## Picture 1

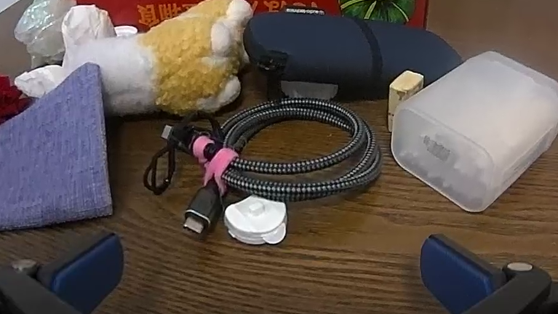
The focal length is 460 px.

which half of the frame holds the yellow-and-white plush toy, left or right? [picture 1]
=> Left
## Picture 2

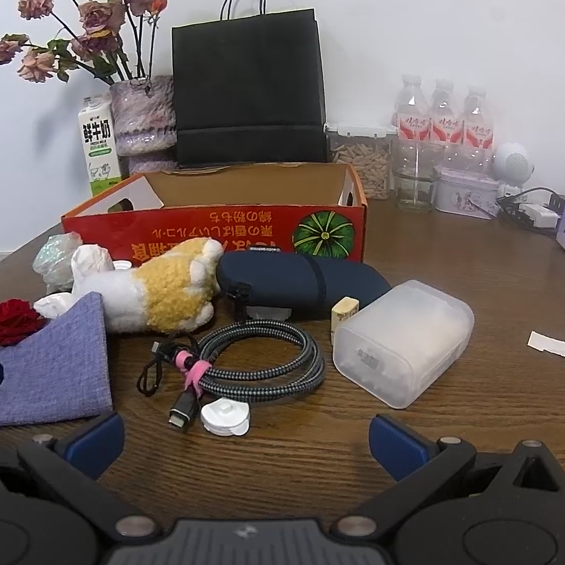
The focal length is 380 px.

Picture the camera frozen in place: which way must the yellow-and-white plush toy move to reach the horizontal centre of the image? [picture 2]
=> Right
